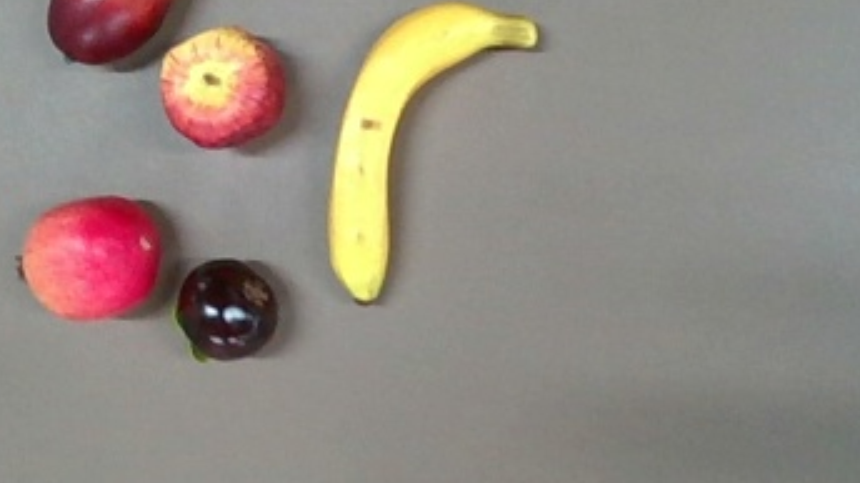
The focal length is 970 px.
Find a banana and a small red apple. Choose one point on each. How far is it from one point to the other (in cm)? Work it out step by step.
Banana: at (433, 38), depth ~ 55.4 cm
Small red apple: at (223, 83), depth ~ 54.2 cm
Gap across the image ~ 12.1 cm
Depth gap = 55.4 - 54.2 = 1.2 cm
Distance = sqrt(gap across the image**2 + depth gap**2) = sqrt(12.1**2 + 1.2**2) = 12.2 cm
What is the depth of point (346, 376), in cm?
60.6
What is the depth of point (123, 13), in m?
0.563
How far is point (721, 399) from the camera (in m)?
0.578
